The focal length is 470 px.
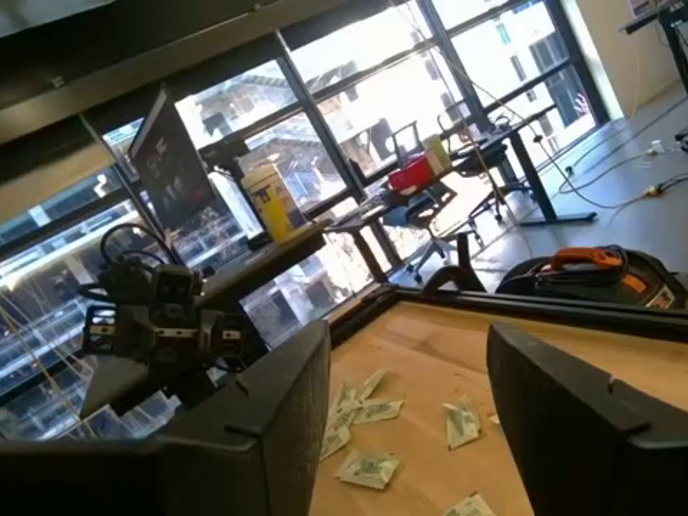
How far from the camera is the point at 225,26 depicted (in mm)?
2584

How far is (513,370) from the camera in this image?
8.9 centimetres

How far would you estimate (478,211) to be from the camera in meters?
2.549

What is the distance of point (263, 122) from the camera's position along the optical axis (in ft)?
9.110

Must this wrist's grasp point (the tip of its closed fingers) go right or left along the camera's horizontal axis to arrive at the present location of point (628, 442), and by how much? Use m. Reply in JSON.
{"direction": "right", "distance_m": 0.019}

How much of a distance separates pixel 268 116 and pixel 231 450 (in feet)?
9.507

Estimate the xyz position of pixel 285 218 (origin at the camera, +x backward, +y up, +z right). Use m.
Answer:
(-1.172, 0.097, -0.142)

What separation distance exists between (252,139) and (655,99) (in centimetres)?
312.4

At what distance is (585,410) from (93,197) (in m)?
2.941

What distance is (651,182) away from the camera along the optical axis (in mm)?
2327

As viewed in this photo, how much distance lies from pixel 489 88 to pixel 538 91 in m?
0.421

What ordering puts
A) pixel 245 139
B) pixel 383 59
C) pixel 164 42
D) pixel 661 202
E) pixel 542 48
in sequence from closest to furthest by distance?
pixel 661 202
pixel 164 42
pixel 245 139
pixel 383 59
pixel 542 48

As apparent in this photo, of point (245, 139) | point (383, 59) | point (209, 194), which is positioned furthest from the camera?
point (383, 59)

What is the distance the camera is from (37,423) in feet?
8.363

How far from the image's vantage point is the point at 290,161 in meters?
2.829

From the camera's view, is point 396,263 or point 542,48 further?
point 542,48

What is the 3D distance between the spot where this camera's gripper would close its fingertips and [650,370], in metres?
0.354

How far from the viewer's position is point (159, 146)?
117.1 centimetres

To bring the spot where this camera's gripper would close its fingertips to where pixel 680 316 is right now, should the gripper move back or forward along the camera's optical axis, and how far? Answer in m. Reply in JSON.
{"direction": "forward", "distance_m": 0.274}

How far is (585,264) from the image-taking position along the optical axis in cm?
85.8

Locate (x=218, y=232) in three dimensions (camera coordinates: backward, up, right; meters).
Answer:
(-2.614, 0.137, -0.684)

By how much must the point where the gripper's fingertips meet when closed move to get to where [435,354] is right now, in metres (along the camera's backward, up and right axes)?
(-0.477, -0.103, 0.098)

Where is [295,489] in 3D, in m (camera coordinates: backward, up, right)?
(-0.078, -0.038, -0.008)

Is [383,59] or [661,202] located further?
[383,59]

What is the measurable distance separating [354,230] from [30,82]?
5.616 feet

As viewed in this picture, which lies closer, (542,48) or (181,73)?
(181,73)

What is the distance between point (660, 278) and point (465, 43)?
2836mm
